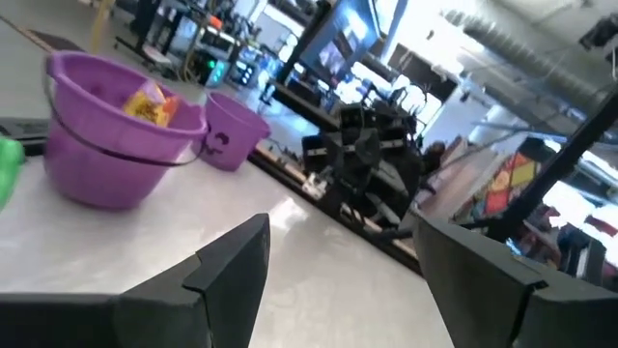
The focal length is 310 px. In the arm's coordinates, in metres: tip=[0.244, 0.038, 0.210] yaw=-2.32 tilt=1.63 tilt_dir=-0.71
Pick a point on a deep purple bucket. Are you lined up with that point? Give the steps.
Deep purple bucket: at (108, 182)
Spot straight below the gripper: below the image
Error right in the image: about -0.169 m
Error up in the image: about 0.223 m
Image right, in the arm's axes = (cos(yaw), sin(yaw)) = (cos(-2.32), sin(-2.32)) = (-0.681, -0.732)
Image up, in the arm's axes = (-sin(yaw), cos(yaw)) = (0.732, -0.681)
Move = error right * image right + error up * image up = -0.169 * (-0.681, -0.732) + 0.223 * (0.732, -0.681) = (0.278, -0.028) m
Goal = tip + move = (0.244, 0.038) + (0.278, -0.028) = (0.522, 0.010) m
Distance to move = sqrt(0.278^2 + (-0.028)^2) = 0.279 m
Lined up (within 0.02 m)? 0.279 >= 0.02, so no
